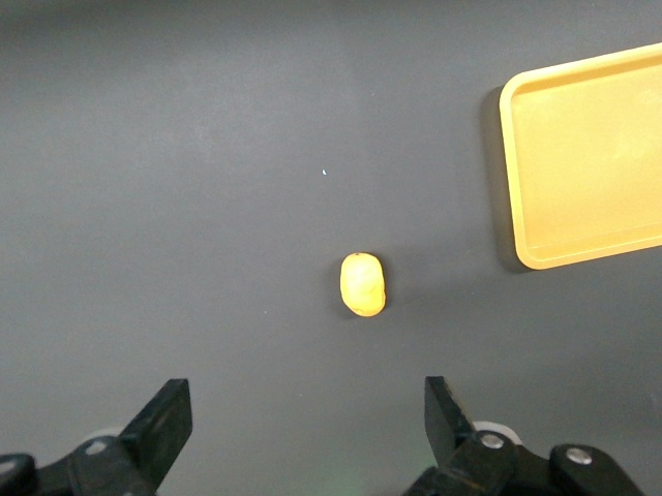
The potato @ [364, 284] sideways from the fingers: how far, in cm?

From here, 4.9 cm to the right.

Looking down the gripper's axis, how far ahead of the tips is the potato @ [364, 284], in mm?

Estimated 360 mm.

